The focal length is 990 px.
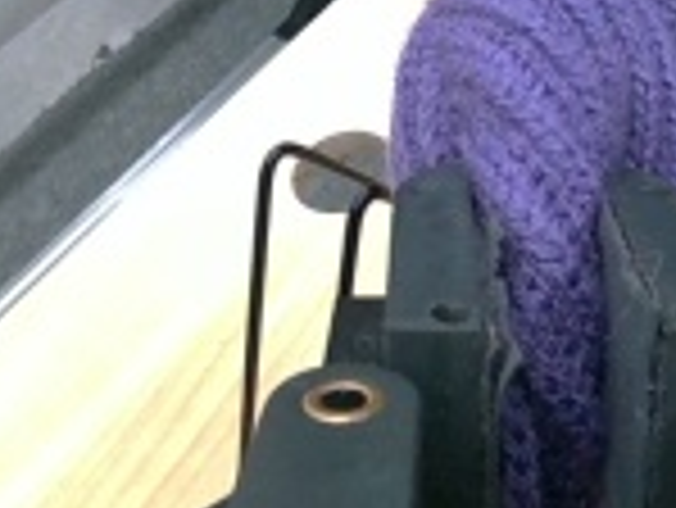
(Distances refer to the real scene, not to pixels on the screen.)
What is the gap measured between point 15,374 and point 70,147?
1.03 metres

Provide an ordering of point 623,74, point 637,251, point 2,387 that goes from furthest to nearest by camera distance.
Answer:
point 2,387, point 623,74, point 637,251

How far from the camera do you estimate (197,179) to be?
47.3 cm

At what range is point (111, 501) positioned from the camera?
0.38 metres

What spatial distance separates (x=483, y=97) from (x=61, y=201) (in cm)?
130.6

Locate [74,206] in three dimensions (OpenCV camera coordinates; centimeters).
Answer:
(-34.7, -6.6, 135.0)

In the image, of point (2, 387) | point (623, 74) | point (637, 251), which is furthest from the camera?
point (2, 387)

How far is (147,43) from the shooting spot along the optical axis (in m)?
1.51

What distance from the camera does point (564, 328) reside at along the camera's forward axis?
93 mm

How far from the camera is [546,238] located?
9.5cm

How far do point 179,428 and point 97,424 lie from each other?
3.5cm

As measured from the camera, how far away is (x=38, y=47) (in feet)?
5.13

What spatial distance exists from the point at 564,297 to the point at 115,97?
4.671 ft

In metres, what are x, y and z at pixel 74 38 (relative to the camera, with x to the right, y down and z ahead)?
(-0.405, -0.337, 1.558)

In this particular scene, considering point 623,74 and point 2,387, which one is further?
point 2,387

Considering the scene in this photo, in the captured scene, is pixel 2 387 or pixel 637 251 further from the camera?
pixel 2 387

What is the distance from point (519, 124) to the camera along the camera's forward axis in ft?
0.34

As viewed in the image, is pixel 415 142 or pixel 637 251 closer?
pixel 637 251

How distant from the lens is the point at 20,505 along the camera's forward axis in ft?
1.29

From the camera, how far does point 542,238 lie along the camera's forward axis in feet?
0.31

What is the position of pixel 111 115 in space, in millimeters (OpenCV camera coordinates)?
(-320, -200, 1433)
